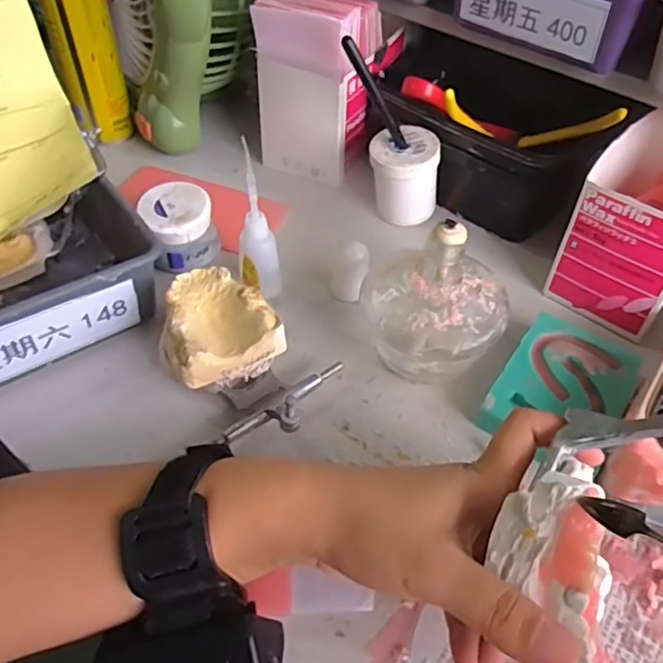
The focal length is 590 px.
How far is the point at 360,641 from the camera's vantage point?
0.288 metres

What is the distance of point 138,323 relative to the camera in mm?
415

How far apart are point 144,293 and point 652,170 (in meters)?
0.434

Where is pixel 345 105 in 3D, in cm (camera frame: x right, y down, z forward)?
(1.2, -19.3, 49.0)

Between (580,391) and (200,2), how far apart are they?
16.12 inches

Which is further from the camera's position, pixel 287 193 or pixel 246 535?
pixel 287 193

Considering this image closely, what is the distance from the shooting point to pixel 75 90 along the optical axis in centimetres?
55.2

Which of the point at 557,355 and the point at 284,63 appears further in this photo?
the point at 284,63

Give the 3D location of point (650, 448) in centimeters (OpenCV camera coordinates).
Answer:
(16.5, 6.0, 29.6)

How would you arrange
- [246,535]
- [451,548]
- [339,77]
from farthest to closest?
[339,77]
[246,535]
[451,548]

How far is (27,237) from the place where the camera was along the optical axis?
431 mm

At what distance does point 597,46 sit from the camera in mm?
397

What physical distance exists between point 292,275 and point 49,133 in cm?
20.5

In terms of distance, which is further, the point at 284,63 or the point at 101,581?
the point at 284,63

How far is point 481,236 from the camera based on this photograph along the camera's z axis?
1.627ft

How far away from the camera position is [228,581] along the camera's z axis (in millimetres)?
264

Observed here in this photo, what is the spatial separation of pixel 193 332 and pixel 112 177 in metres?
0.283

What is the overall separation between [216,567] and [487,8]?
1.413ft

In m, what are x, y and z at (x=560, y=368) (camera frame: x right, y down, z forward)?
(0.149, 0.024, 0.373)

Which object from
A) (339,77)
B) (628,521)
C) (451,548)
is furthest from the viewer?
(339,77)

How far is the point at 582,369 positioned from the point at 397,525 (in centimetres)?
20.8

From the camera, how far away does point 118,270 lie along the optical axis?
1.203ft

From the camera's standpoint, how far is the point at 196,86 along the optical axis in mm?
521
